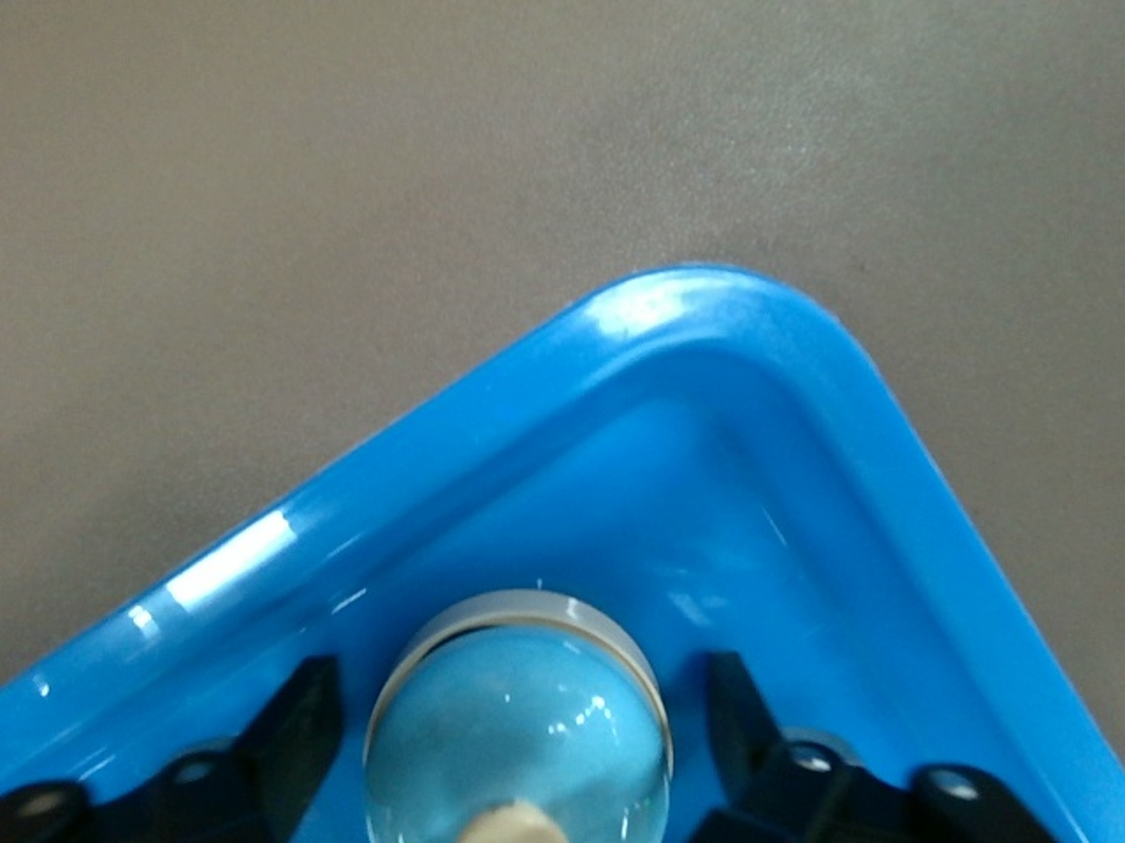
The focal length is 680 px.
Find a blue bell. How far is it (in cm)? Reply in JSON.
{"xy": [521, 727], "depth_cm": 11.7}
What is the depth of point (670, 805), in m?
0.153
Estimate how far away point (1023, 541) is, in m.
0.154
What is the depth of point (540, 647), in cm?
12.6
